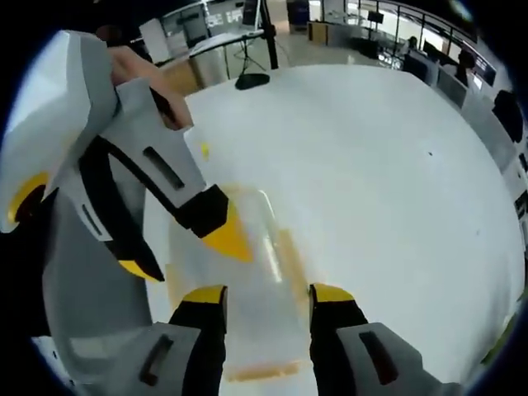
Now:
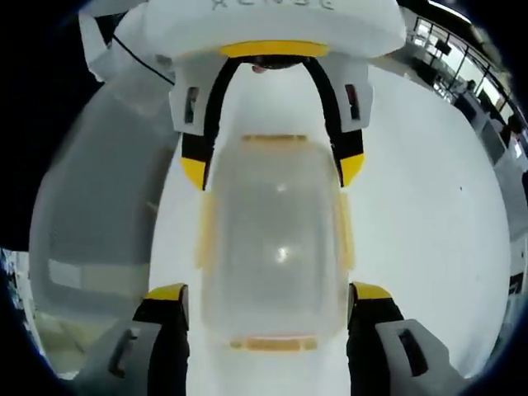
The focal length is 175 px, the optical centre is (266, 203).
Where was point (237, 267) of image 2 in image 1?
hidden
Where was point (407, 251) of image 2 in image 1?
[385, 247]
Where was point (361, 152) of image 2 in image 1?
moved
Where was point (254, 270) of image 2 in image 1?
[235, 312]
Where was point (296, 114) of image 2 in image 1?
[237, 150]
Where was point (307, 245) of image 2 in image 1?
[275, 278]
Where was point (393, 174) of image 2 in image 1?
[348, 175]
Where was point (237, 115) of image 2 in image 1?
hidden
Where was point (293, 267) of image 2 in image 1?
[268, 301]
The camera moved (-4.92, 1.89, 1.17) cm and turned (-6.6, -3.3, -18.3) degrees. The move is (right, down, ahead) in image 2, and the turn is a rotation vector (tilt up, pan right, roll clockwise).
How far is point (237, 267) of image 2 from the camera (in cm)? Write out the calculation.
In image 1: hidden, so can't triangulate
Estimated depth ~ 18.3 cm
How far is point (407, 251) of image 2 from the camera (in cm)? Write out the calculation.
In image 1: (385, 247)
Lens distortion: too large to triangulate
Estimated depth ~ 17.4 cm
